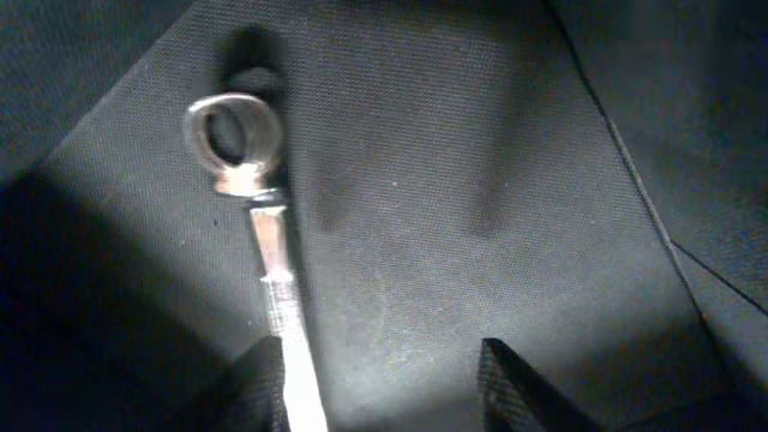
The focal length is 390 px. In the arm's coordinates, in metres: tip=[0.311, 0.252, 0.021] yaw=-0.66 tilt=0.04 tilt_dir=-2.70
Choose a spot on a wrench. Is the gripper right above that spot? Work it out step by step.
Wrench: pixel (255, 204)
Spot straight below the gripper: (382, 285)
Offset right in the image ~ -0.036 m
Offset up in the image ~ 0.027 m
Image right, in the arm's axes = (cos(yaw), sin(yaw)) = (cos(-0.66), sin(-0.66)) = (0.790, -0.613)
Image up, in the arm's axes = (-sin(yaw), cos(yaw)) = (0.613, 0.790)
Move = offset right * image right + offset up * image up = -0.036 * (0.790, -0.613) + 0.027 * (0.613, 0.790) = (-0.012, 0.043) m
Goal = tip + move = (0.311, 0.252) + (-0.012, 0.043) = (0.299, 0.295) m
Length of the move = sqrt((-0.012)**2 + 0.043**2) = 0.045 m
Lined up (within 0.02 m)? 0.045 >= 0.02, so no
